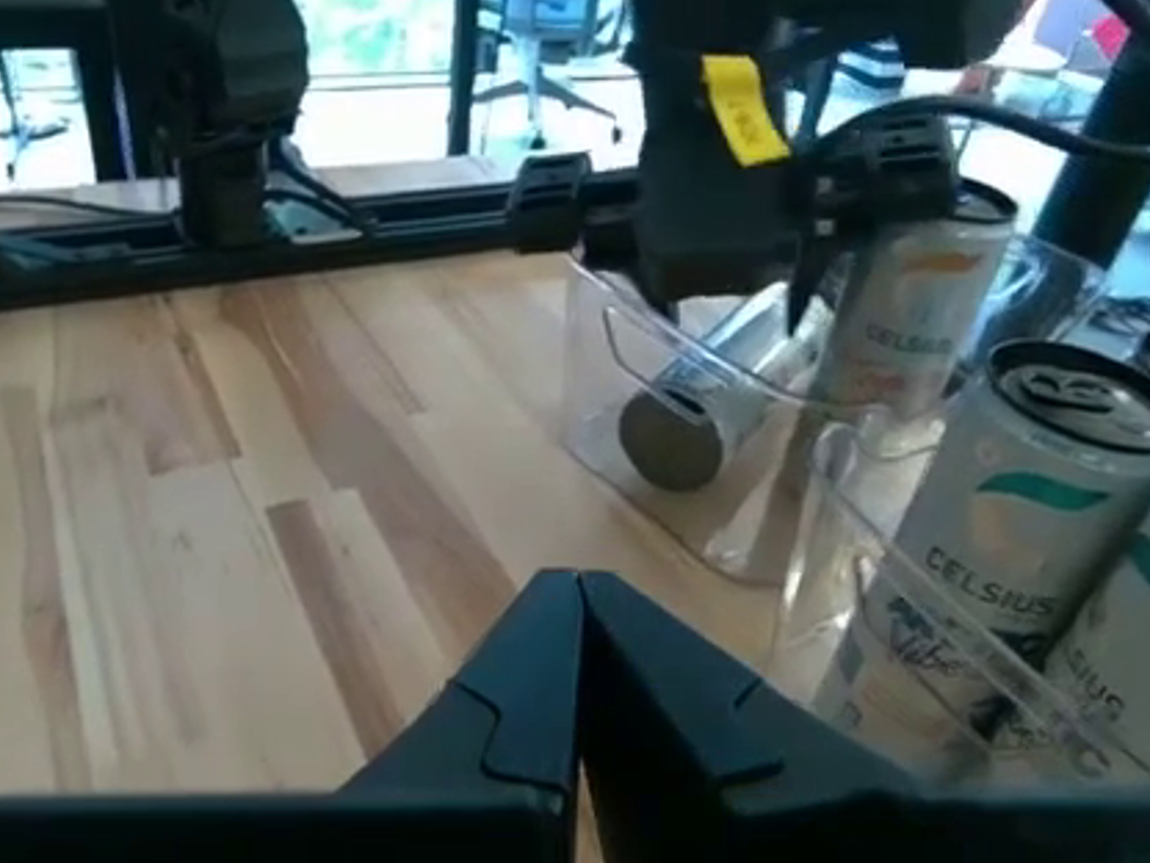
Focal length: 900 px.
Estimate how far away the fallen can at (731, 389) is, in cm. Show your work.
True span ≈ 4.2 cm
Edges: (692, 351), (765, 423)
Apparent span = √((765 − 692)² + (423 − 351)²) = 103 px
Depth = focal length × true span / apparent span = 900 × 4.2 / 103 = 36.7 cm
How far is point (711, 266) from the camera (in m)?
0.33
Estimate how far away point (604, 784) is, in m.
0.09
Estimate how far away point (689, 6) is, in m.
0.30
